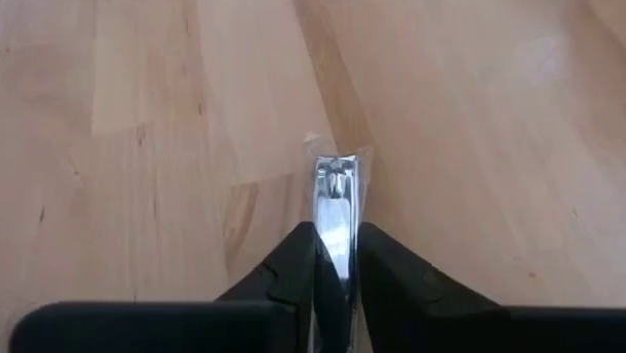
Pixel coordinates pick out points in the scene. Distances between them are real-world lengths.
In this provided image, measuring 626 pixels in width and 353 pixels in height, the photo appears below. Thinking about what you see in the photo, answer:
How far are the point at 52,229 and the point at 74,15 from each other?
0.302ft

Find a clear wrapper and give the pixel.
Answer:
(335,192)

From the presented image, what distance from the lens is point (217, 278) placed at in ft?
0.323

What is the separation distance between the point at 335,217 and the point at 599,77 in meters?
0.125

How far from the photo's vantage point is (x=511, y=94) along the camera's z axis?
0.129 metres

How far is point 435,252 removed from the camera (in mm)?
104

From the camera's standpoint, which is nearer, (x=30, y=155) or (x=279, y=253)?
(x=279, y=253)

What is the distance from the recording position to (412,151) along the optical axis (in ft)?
0.386

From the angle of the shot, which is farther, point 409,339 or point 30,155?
point 30,155

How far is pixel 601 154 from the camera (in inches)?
4.72

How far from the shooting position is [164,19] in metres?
0.138

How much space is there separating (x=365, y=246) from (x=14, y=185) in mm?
114

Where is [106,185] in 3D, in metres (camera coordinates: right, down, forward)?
(-0.067, 0.003, 0.109)

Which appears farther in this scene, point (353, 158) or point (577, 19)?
point (577, 19)

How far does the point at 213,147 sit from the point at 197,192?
17 mm

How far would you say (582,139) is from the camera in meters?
0.122

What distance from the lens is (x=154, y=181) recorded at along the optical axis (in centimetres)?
11.0

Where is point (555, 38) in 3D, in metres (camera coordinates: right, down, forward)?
(0.102, -0.058, 0.141)
